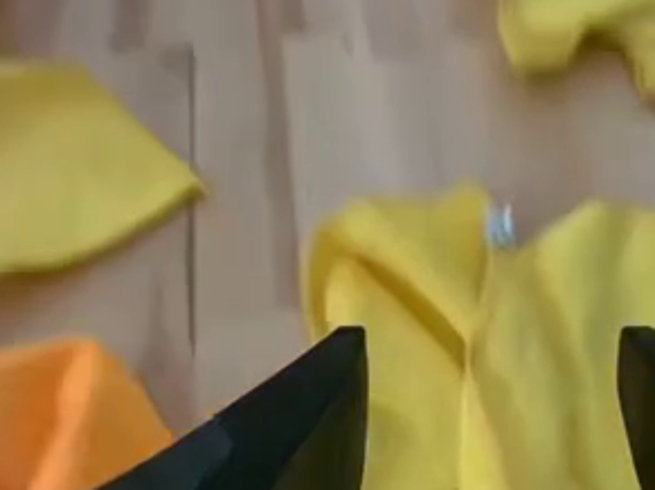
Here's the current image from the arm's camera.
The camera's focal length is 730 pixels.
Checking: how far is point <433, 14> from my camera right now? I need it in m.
Approximately 0.380 m
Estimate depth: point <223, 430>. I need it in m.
Approximately 0.074 m
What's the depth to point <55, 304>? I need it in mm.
Approximately 311 mm
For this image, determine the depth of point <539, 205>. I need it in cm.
Approximately 31.5 cm
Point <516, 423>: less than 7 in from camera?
No
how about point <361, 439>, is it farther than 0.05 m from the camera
Yes
